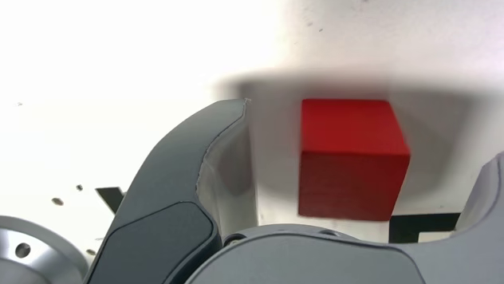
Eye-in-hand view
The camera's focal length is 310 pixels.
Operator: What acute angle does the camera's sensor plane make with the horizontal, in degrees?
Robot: 40 degrees
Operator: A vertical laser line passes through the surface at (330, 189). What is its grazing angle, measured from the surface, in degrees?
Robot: 85 degrees
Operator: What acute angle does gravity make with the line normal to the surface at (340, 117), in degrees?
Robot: 86 degrees
